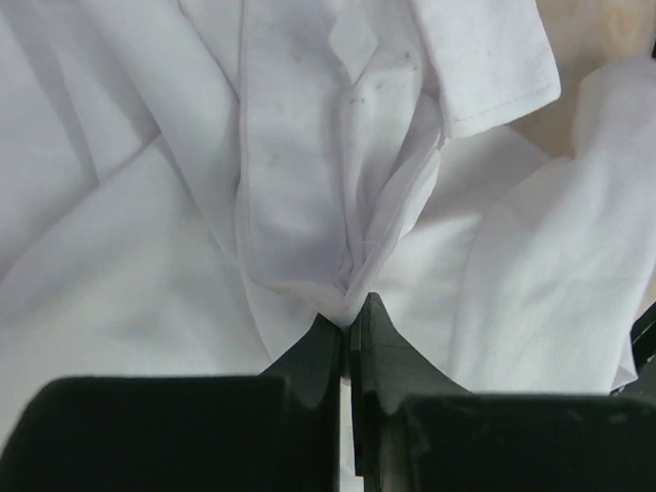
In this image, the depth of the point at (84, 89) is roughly 15.8 cm.
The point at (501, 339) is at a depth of 20.3 cm.
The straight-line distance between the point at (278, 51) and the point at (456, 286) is 13.6 cm.
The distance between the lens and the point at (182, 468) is 3.0 cm.
